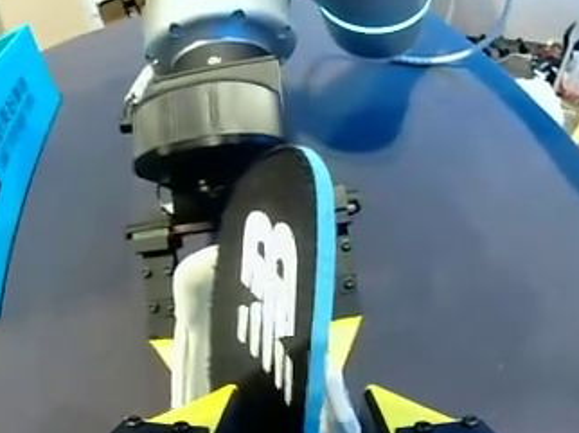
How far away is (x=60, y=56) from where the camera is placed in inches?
24.22

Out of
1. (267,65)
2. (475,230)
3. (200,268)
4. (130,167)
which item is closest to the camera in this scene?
(200,268)

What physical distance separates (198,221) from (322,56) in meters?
0.365

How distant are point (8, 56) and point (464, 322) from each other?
54.3 cm

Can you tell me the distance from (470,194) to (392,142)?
0.306 feet

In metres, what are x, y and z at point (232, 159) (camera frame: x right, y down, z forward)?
(-0.024, -0.024, 0.159)

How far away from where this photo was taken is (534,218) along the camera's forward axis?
295 mm

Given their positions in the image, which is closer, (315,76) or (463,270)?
(463,270)

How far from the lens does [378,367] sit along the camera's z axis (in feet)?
0.748

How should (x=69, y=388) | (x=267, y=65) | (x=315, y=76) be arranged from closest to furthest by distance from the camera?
(x=267, y=65), (x=69, y=388), (x=315, y=76)

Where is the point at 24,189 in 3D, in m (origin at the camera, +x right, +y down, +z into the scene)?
(-0.302, -0.036, 0.356)

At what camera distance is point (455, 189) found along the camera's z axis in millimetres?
321

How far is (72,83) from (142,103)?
1.646ft

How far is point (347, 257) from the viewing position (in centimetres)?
20.5

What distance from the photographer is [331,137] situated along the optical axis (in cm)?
37.3

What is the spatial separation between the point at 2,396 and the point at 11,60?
0.373m

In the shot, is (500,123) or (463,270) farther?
(500,123)

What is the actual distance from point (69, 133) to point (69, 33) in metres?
2.092

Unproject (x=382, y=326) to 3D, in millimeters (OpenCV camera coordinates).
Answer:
(63, 74, 246)

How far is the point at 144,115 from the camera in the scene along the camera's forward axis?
148mm

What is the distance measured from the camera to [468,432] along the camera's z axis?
7.3 cm

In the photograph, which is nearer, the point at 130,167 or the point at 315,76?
the point at 130,167

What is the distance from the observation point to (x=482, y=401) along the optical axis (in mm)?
204
